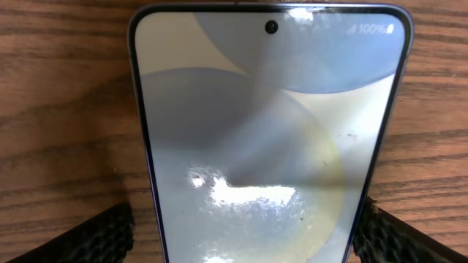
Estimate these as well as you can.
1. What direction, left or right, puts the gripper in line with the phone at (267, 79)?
right
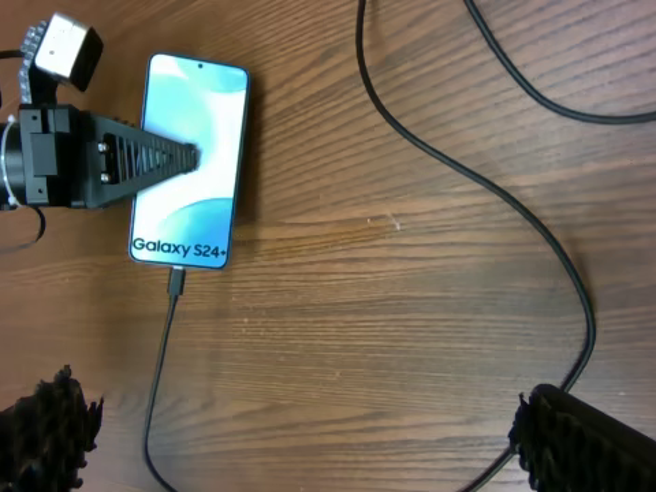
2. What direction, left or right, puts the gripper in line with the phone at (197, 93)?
left
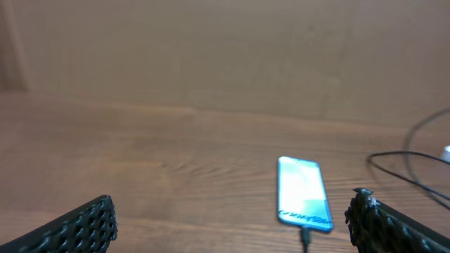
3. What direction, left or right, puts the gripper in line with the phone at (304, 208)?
right
